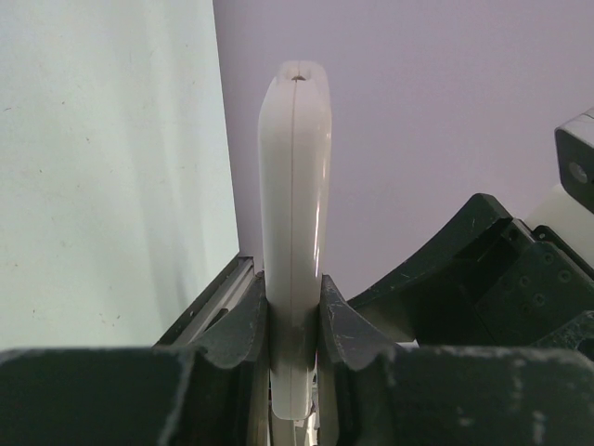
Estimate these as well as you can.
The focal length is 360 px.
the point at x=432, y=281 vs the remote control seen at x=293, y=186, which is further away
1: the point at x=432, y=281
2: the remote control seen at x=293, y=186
1
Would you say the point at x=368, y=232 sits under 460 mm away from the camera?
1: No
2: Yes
1
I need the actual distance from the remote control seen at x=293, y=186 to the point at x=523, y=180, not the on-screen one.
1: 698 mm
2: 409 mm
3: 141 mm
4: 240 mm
1
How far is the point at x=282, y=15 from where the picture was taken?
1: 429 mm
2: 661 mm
2
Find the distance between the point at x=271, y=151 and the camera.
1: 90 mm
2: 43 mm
1
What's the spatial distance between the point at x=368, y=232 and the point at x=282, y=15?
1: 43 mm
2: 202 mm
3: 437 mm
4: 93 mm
3
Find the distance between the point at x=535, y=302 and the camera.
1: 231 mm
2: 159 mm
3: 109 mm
2
